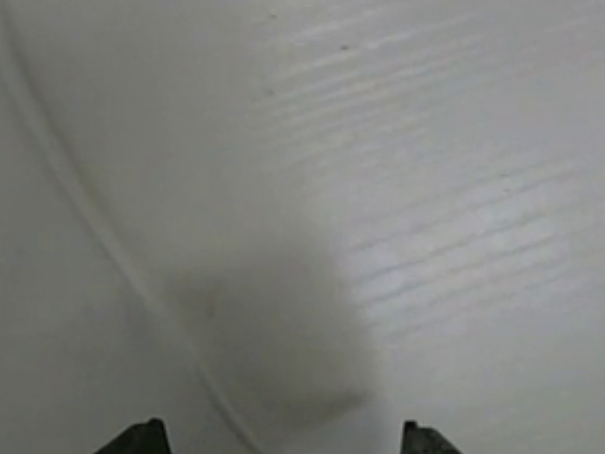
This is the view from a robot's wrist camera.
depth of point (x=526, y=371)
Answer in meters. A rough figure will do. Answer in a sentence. Relative to the camera, point (x=526, y=371) sits at a depth of 0.17m.
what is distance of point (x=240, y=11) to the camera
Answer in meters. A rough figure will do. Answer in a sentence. The picture puts point (x=240, y=11) at a depth of 0.14m.
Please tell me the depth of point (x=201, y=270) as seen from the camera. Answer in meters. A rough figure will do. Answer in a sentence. Relative to the camera, point (x=201, y=270) sits at a depth of 0.15m.
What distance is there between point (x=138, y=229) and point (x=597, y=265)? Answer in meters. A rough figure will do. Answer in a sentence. The distance separating point (x=138, y=229) and point (x=597, y=265) is roughly 0.09m.
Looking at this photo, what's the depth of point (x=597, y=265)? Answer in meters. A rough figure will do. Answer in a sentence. From the viewpoint of this photo, point (x=597, y=265) is 0.16m away.
